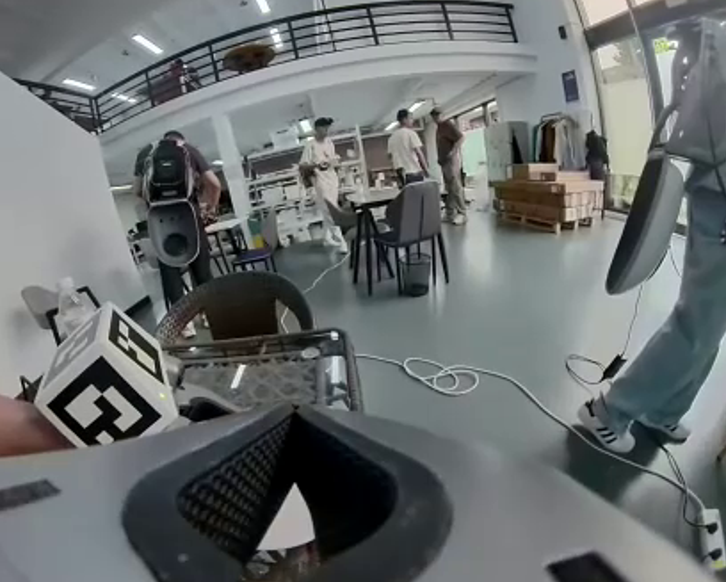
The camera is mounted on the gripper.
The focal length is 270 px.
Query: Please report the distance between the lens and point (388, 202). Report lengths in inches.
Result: 73.4
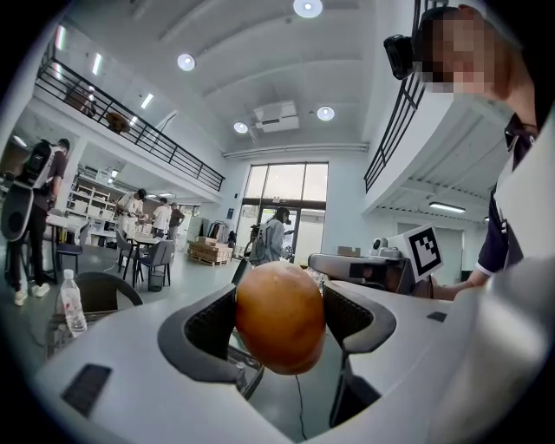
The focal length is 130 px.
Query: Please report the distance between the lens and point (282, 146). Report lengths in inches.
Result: 186.7
